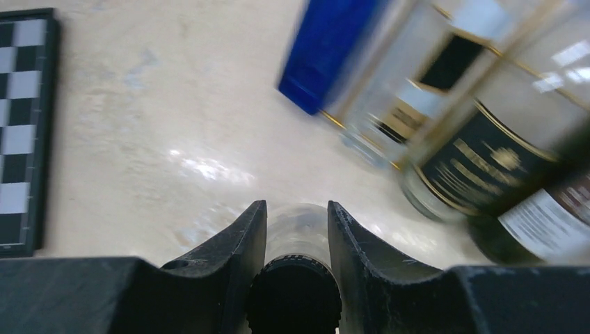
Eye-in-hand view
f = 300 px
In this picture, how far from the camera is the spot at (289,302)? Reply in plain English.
Around 9.4 cm.
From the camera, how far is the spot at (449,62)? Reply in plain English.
The depth is 22.9 cm.
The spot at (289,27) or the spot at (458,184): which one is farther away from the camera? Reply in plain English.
The spot at (289,27) is the more distant one.
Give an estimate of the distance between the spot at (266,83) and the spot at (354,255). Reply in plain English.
32.1 cm or so.
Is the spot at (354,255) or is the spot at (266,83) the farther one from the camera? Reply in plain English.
The spot at (266,83) is the farther one.
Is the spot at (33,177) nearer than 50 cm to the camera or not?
Yes.
